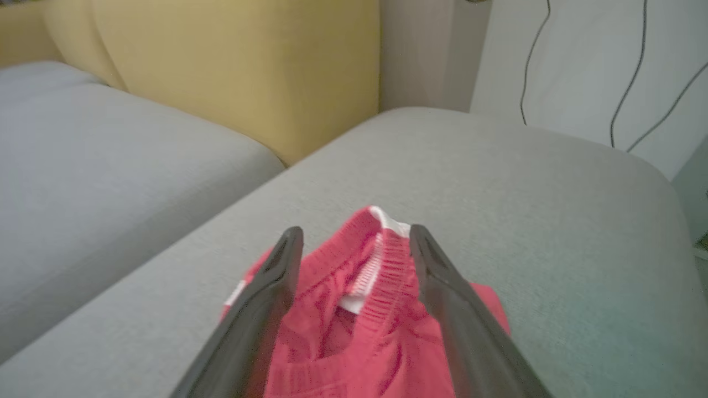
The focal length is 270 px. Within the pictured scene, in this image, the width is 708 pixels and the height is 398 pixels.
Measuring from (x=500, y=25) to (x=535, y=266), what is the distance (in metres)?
0.670

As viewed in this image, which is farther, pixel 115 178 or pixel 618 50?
pixel 618 50

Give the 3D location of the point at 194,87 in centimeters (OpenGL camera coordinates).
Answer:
(-41.5, 32.3, -68.8)

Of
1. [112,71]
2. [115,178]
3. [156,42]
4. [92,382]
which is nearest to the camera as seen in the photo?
[92,382]

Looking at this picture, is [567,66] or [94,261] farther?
[567,66]

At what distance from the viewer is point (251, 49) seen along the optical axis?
0.481 m

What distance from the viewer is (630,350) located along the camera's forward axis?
199 millimetres

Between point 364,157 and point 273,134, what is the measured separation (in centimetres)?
24.0

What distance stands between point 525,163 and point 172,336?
491 millimetres

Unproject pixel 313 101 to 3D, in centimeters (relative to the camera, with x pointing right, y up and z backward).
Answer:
(-7.9, 21.5, -53.0)

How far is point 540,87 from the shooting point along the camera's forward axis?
66.6 cm

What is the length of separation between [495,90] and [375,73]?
0.354m

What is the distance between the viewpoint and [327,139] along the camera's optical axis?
0.593 meters

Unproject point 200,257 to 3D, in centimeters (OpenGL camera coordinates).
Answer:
(-16.9, -5.2, -29.5)

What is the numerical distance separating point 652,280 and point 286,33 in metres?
0.584

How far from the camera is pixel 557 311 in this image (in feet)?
0.730

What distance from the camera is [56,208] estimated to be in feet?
1.344

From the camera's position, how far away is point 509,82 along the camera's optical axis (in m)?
0.706

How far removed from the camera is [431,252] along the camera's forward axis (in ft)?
0.302

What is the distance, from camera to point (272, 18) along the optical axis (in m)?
0.441

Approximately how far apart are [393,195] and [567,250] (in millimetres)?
197

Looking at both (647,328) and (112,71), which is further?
(112,71)

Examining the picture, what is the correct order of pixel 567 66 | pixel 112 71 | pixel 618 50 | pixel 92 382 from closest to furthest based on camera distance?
pixel 92 382 < pixel 618 50 < pixel 567 66 < pixel 112 71
